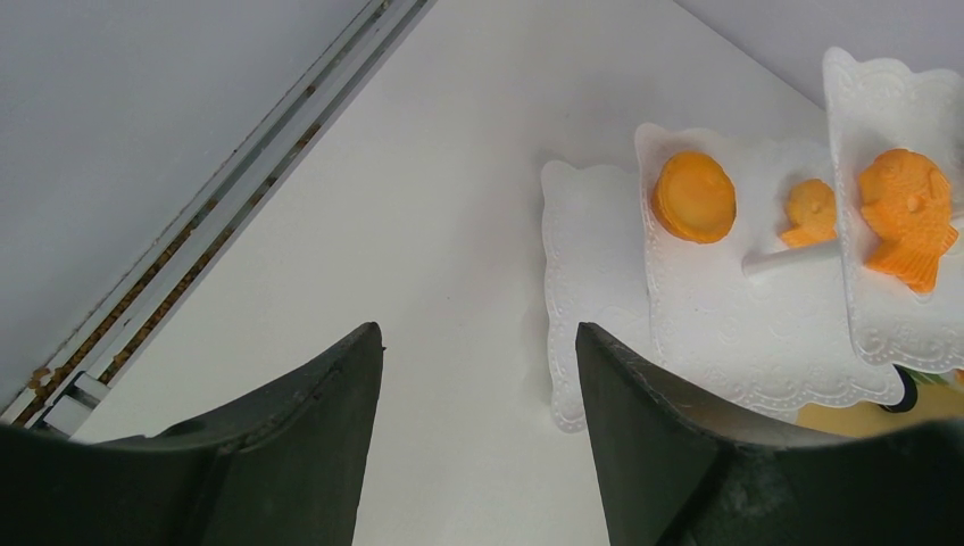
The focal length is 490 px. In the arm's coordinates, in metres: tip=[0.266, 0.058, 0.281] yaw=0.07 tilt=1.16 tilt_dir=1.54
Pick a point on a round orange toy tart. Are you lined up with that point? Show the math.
Round orange toy tart: at (694, 193)
Spot straight below the gripper: (410, 379)
Error right in the image: about 0.164 m
Error up in the image: about 0.109 m
Image right, in the arm's axes = (cos(yaw), sin(yaw)) = (cos(0.07), sin(0.07)) = (0.998, 0.070)
Image up, in the arm's axes = (-sin(yaw), cos(yaw)) = (-0.070, 0.998)
Move = error right * image right + error up * image up = 0.164 * (0.998, 0.070) + 0.109 * (-0.070, 0.998) = (0.156, 0.120) m
Target = tip + move = (0.266, 0.058) + (0.156, 0.120) = (0.422, 0.178) m
Length of the move = sqrt(0.156^2 + 0.120^2) = 0.197 m
Lined up (within 0.02 m)? 0.197 >= 0.02, so no
